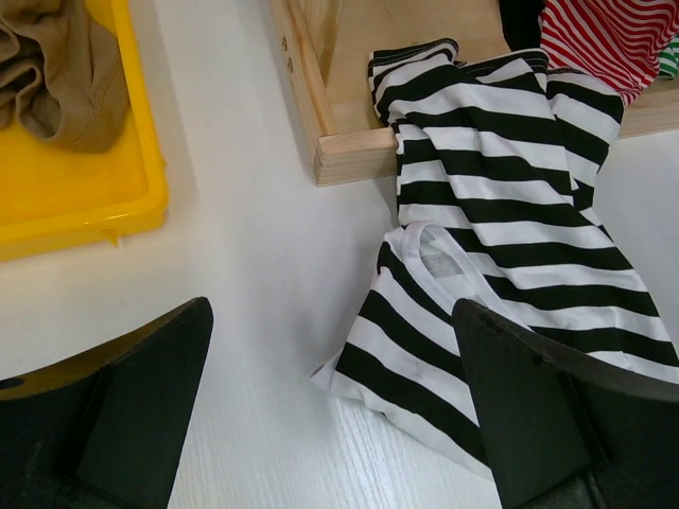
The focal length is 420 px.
Relative to the yellow bin @ (62, 198), tell me if the black-and-white striped garment @ (505, 138) is right or left in the image. Return JSON.
Answer: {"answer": "right"}
Would the fingertips undershoot the yellow bin @ (62, 198) if the gripper advanced 2in? Return JSON.
Answer: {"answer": true}
would the gripper's fingertips end up beyond the black-and-white striped garment @ (505, 138) after going 10in forward? Return JSON.
Answer: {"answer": true}
